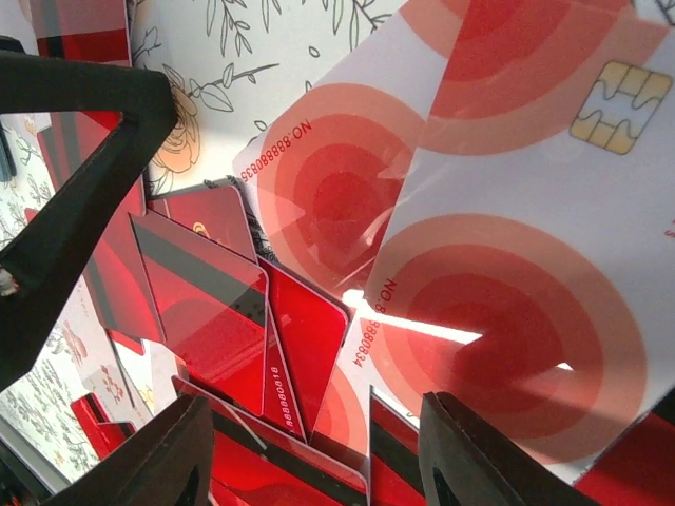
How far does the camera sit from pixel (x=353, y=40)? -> From the lens, pixel (x=353, y=40) is about 8.7 cm away.
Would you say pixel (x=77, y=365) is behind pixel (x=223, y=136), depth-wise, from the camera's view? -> Yes
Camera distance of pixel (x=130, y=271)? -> Pixel (x=130, y=271) is at a depth of 16.7 cm.
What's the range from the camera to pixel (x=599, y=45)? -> Pixel (x=599, y=45) is at a depth of 6.6 cm.
